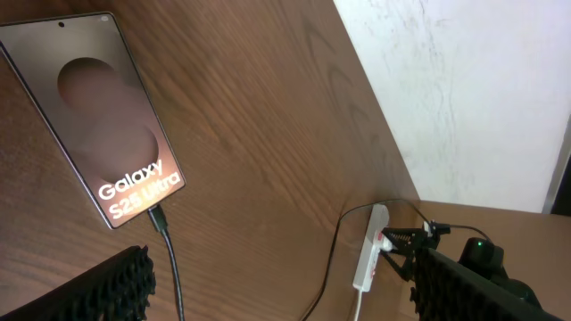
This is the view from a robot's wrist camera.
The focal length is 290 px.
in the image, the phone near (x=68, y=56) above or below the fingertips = above
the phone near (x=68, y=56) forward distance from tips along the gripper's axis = 15 cm
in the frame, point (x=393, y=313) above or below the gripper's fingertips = below
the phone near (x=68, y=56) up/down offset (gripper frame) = up by 5 cm
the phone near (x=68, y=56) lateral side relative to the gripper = left
